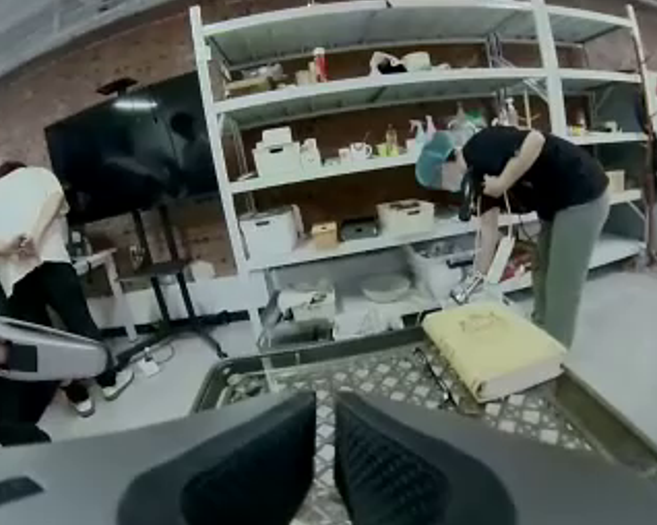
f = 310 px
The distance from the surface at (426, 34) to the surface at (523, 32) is 84 centimetres.
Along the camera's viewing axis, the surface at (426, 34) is 178 centimetres out.
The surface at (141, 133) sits 160 centimetres from the camera.
